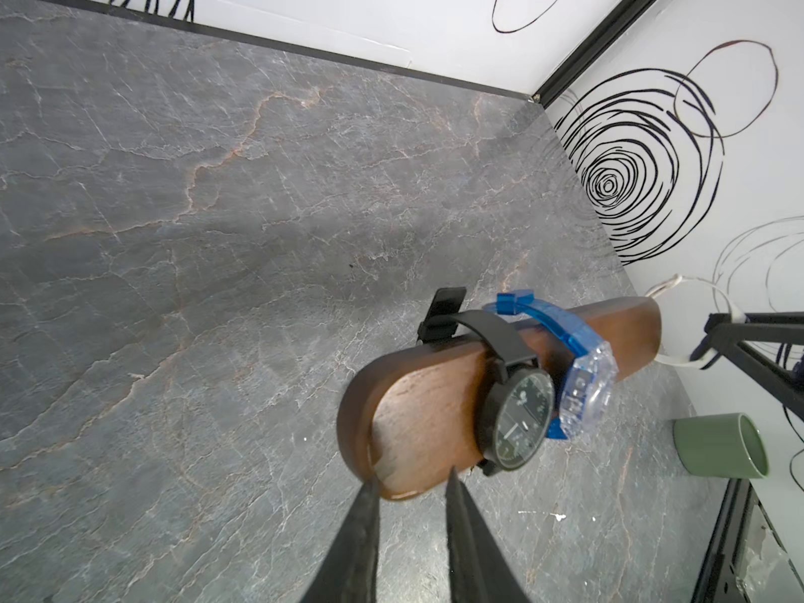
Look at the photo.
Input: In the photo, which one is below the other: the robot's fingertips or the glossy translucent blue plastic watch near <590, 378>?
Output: the robot's fingertips
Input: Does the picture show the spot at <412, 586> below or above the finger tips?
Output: below
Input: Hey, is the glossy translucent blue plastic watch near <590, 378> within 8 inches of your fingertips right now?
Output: yes
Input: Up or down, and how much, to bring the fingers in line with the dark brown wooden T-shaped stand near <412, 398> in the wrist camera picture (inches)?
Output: up: 0.3
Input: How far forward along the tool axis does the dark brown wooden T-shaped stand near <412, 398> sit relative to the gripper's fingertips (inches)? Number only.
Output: 1.1
